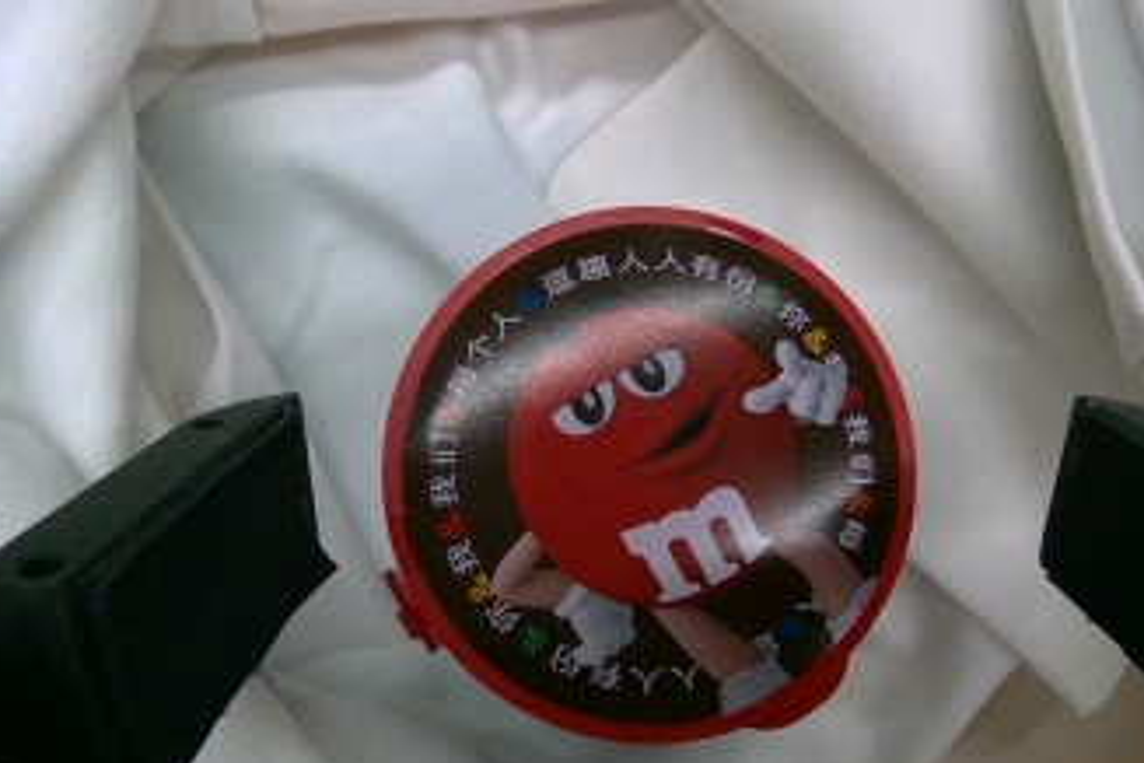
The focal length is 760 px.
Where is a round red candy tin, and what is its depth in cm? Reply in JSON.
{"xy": [648, 446], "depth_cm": 8.8}
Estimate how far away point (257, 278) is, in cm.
16.3
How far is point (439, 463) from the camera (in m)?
0.088
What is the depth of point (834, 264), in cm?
16.6
